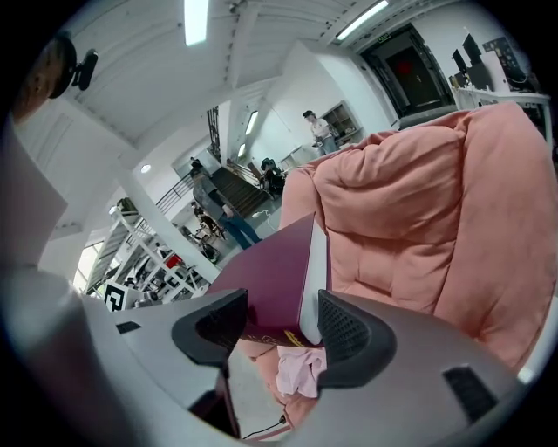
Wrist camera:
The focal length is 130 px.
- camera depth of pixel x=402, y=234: 0.22 m.
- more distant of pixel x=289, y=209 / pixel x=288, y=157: Pixel x=288, y=157.
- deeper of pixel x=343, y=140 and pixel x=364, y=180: Pixel x=343, y=140.
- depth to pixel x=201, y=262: 2.11 m.
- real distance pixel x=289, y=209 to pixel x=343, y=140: 2.54 m.
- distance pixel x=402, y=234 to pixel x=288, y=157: 4.10 m.
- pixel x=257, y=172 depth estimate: 4.14 m.
